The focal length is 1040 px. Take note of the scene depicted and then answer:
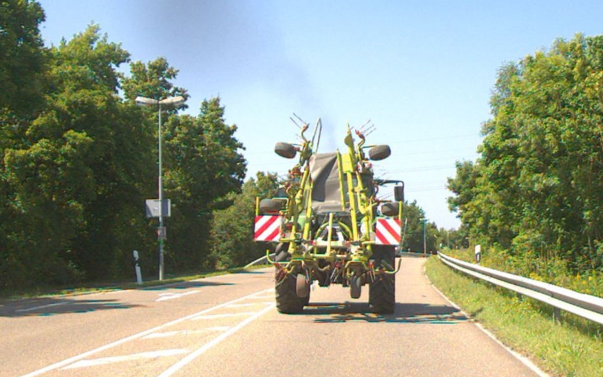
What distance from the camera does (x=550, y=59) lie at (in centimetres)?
4285

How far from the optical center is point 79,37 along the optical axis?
43.7m

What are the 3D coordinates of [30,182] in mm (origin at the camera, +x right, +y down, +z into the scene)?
(-11755, -251, 46369)

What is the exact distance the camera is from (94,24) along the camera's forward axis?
148 feet

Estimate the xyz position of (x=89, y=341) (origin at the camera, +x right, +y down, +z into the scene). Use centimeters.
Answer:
(-296, 204, 1485)

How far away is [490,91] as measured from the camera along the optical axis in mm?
45284

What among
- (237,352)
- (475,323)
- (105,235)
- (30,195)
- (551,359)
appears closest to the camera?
(551,359)

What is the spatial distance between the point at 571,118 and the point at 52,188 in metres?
20.4

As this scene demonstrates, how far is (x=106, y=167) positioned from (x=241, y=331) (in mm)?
29900

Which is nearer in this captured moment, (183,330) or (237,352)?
(237,352)

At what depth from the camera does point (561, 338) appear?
12.9 m

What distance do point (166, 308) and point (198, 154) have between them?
40597mm

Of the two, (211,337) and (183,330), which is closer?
(211,337)

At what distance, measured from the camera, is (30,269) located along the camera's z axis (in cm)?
3893

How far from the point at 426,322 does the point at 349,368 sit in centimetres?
651

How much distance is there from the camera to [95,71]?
44733mm

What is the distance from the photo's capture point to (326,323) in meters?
17.6

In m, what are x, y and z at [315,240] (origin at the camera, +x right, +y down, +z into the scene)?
(0.25, 0.86, 18.03)

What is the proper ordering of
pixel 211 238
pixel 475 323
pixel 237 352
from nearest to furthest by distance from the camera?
pixel 237 352 < pixel 475 323 < pixel 211 238

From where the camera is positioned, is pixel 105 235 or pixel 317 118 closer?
pixel 317 118

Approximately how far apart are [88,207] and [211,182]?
53.1ft

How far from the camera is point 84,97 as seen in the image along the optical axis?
40145mm

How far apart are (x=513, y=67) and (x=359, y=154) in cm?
2908
